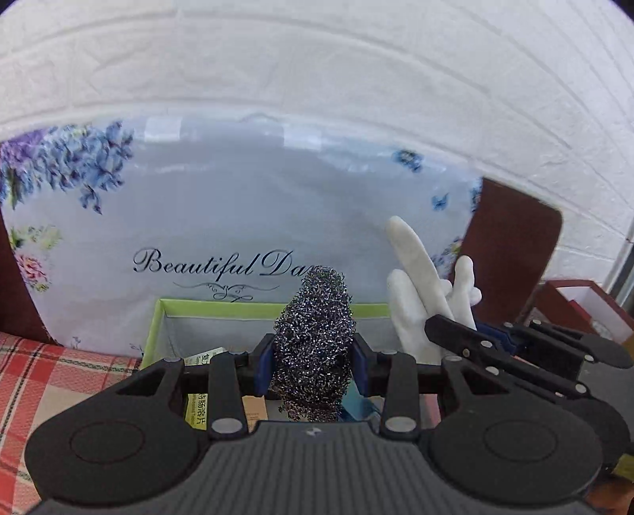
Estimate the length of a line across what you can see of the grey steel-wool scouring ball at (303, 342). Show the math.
True span ≈ 3.4 cm
Opposite edges: (274, 341), (350, 346)
Apparent span = √((350 − 274)² + (346 − 341)²) = 76 px
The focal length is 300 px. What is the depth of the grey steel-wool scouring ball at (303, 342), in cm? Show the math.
Depth = focal length × true span / apparent span = 300 × 3.4 / 76 = 13.4 cm
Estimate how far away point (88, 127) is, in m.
0.16
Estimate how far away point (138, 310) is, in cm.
25.9
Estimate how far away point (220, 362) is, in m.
0.09
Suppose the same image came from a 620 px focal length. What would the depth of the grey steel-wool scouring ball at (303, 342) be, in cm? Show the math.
Depth = focal length × true span / apparent span = 620 × 3.4 / 76 = 27.7 cm
